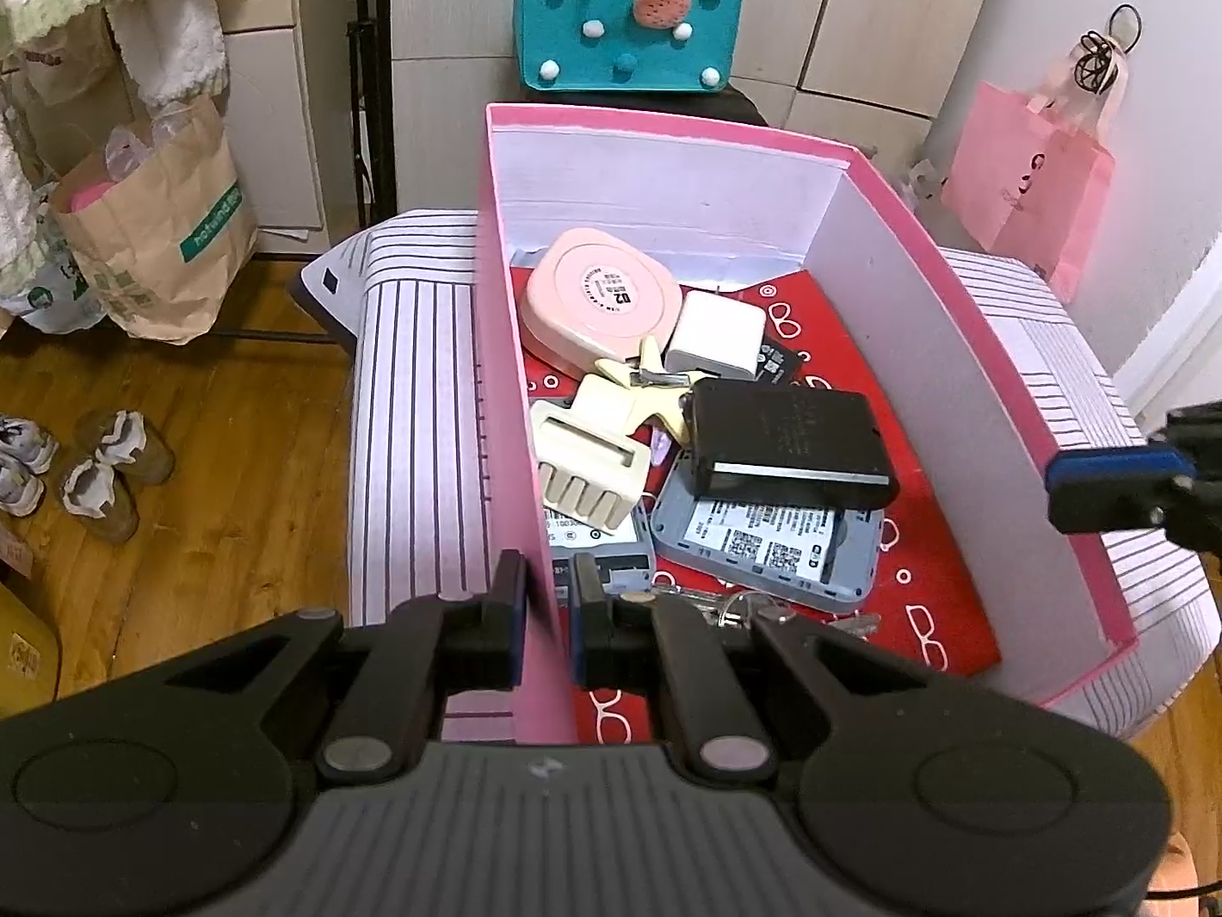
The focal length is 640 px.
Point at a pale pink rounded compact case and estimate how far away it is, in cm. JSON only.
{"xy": [598, 296], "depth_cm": 29.8}
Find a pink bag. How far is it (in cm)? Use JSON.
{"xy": [1033, 168], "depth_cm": 74.1}
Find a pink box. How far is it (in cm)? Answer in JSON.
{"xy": [731, 207], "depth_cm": 32.9}
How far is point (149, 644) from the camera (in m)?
0.802
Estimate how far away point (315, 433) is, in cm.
106.4
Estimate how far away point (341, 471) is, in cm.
102.3
